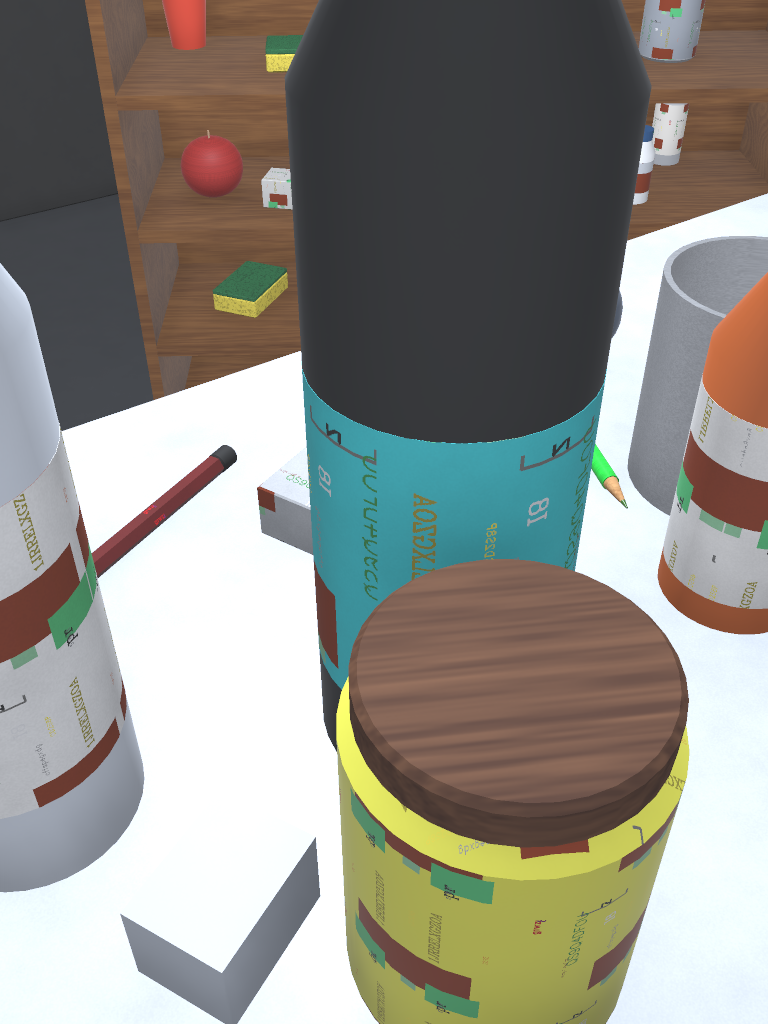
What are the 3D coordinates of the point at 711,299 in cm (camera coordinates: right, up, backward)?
(15.8, 10.3, -49.0)

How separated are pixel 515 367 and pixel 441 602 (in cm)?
6.1

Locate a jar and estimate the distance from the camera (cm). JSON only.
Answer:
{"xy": [504, 793], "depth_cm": 21.1}

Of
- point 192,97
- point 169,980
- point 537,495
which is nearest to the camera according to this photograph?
point 537,495

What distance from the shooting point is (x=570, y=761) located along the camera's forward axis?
0.217m

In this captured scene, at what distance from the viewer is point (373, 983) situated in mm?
281

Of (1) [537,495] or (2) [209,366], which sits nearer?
(1) [537,495]

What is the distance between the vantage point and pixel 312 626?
1.396ft

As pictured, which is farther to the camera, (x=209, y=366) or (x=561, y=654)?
(x=209, y=366)

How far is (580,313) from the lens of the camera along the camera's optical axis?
0.815 ft

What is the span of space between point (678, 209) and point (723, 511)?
1.095 metres

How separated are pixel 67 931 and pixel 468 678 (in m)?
0.176

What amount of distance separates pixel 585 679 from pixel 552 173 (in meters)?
0.113

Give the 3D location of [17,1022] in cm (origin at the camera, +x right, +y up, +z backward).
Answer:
(-10.8, -15.1, -30.0)

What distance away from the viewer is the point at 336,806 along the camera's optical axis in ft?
1.172

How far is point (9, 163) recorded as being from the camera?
2153 mm

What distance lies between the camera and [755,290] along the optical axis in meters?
0.360

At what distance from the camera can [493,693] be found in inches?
9.11
